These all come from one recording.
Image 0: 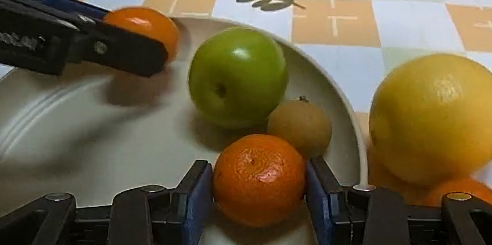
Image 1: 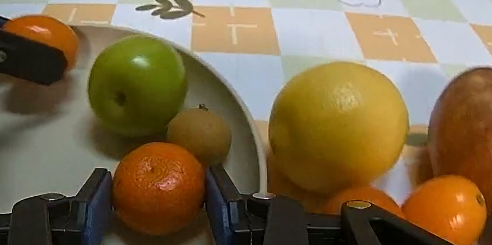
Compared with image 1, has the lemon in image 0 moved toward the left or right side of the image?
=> right
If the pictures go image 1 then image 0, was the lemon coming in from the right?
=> no
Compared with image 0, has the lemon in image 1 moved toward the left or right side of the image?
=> left
